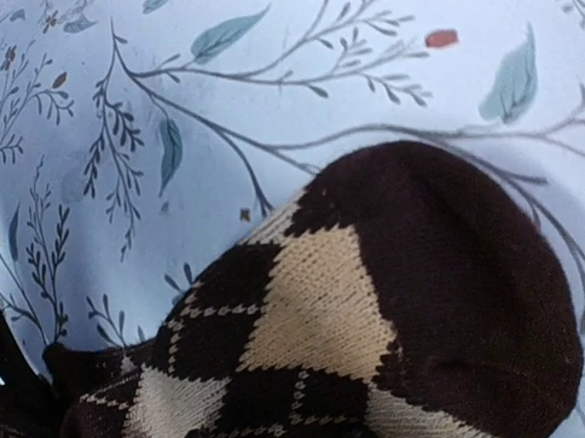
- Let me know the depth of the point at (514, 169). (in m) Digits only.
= 0.090
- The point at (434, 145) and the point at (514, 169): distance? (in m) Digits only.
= 0.021
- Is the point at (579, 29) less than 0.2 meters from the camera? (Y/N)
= Y.
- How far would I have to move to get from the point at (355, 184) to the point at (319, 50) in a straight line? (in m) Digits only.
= 0.050
